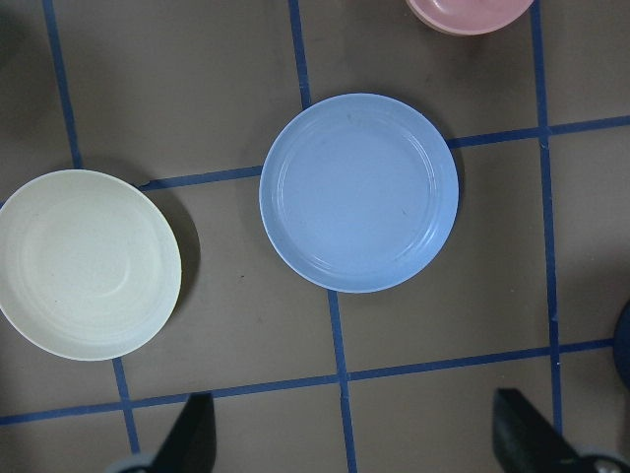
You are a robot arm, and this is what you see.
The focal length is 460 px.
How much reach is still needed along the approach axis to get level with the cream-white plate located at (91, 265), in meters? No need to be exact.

0.33 meters

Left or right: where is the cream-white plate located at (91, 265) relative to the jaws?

left

